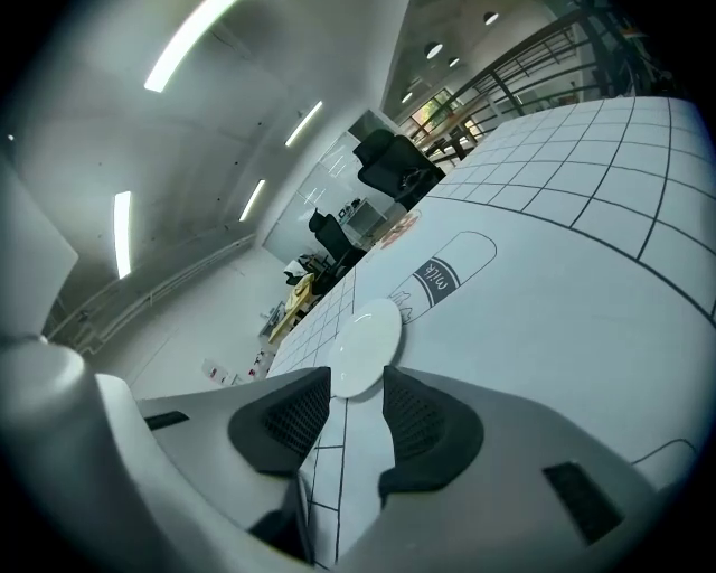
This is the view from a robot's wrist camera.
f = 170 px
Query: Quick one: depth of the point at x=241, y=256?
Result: 461 cm
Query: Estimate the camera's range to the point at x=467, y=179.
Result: 30 cm
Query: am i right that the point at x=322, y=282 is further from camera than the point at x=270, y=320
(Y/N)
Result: N
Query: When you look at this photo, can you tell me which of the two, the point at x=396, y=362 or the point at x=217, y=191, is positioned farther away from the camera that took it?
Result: the point at x=217, y=191
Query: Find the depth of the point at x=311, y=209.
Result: 471 cm
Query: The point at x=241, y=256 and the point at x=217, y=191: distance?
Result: 202 cm
